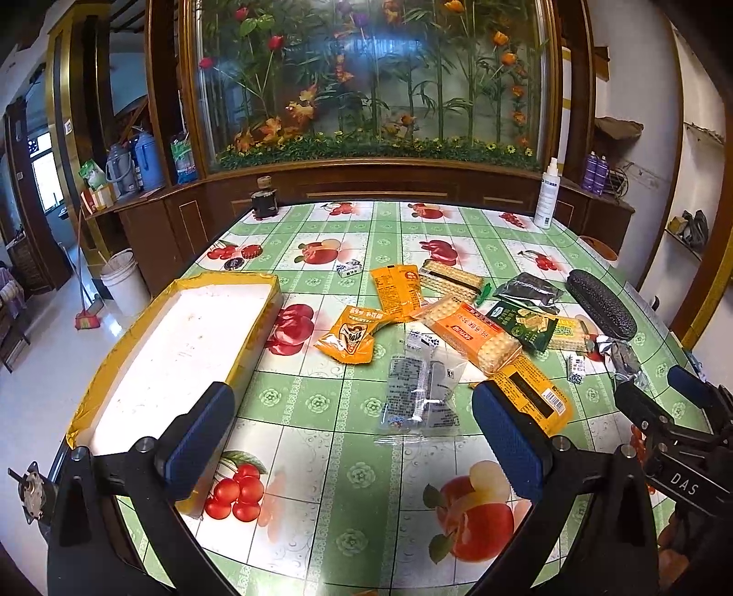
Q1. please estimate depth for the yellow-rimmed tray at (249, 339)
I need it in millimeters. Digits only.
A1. 261

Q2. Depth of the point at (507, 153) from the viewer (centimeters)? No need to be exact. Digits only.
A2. 110

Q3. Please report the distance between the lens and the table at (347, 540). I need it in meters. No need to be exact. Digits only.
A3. 0.15

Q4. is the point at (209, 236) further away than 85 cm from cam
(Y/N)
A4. Y

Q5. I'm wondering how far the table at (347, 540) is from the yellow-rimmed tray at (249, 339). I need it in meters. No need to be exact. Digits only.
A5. 0.20

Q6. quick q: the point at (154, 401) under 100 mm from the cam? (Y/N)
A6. N

